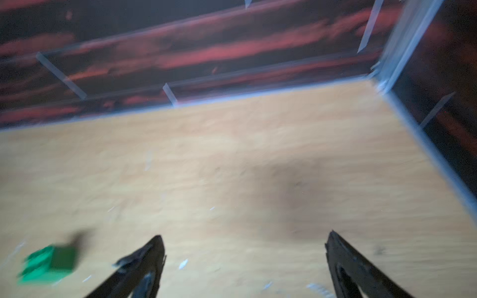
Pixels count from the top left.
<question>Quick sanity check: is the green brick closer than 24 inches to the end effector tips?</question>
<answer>yes</answer>
